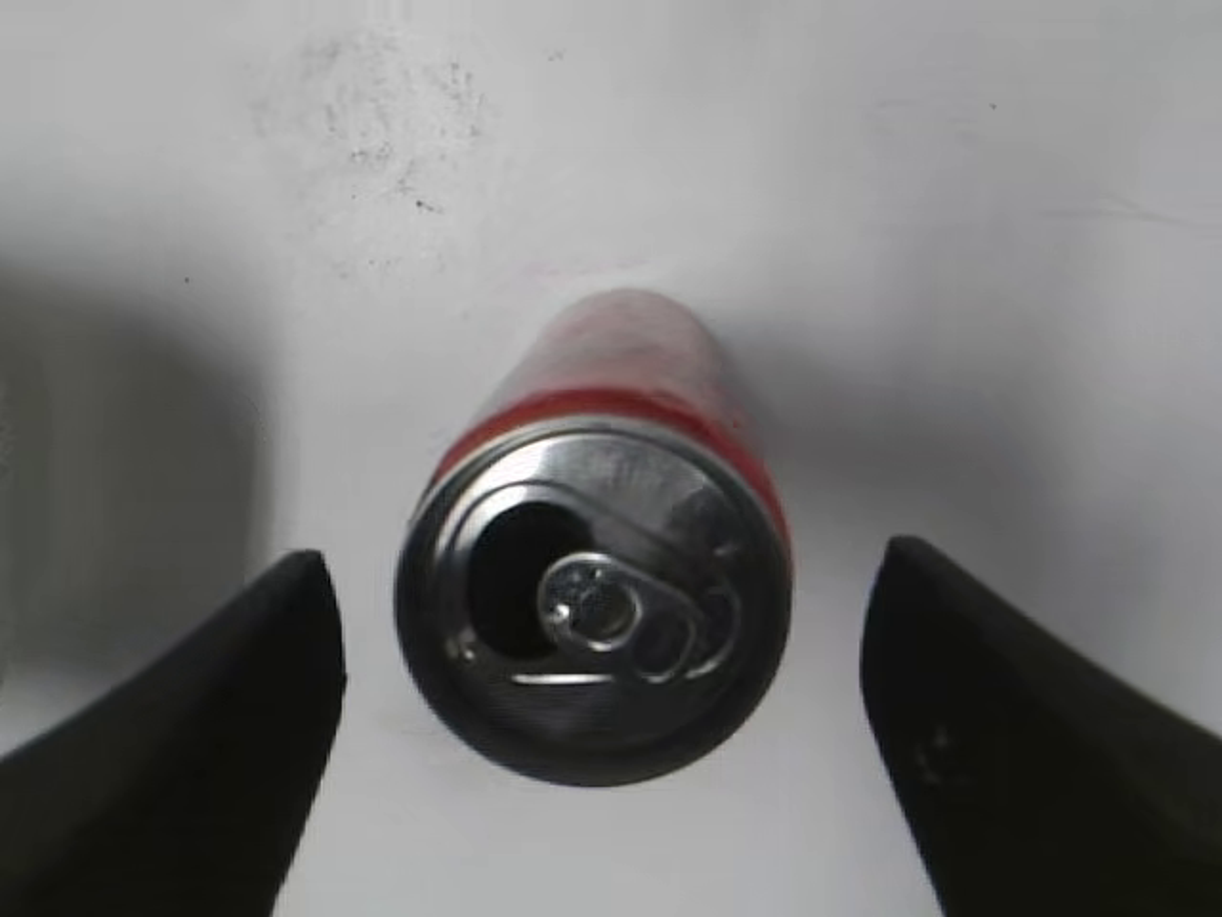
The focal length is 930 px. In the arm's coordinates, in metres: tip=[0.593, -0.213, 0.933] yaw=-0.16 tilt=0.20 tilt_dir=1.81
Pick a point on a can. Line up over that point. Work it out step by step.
Can: at (596, 612)
Going straight down, the gripper lands at: (608, 603)
Gap right in the image ≈ -0.002 m
Gap up in the image ≈ -0.001 m
Image right, in the arm's axes = (cos(yaw), sin(yaw)) = (cos(-0.16), sin(-0.16)) = (0.987, -0.159)
Image up, in the arm's axes = (-sin(yaw), cos(yaw)) = (0.159, 0.987)
Move = gap right × image right + gap up × image up = -0.002 × (0.987, -0.159) + (-0.001) × (0.159, 0.987) = (-0.002, -0.001) m
New position = tip + move = (0.593, -0.213) + (-0.002, -0.001) = (0.591, -0.214) m
Length of the move = √((-0.002)² + (-0.001)²) = 0.002 m
Lined up to begin with (within 0.02 m)? 0.002 < 0.02, so yes
